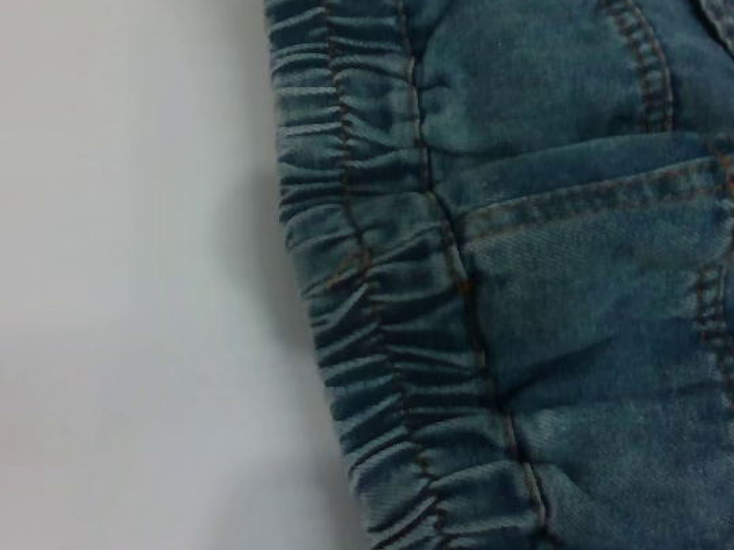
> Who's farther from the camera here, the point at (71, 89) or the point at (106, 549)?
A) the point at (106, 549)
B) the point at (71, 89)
B) the point at (71, 89)
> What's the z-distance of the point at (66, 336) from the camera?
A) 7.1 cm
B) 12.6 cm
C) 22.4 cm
C) 22.4 cm
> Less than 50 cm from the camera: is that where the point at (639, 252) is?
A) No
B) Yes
B) Yes
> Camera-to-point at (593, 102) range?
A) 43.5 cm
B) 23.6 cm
B) 23.6 cm
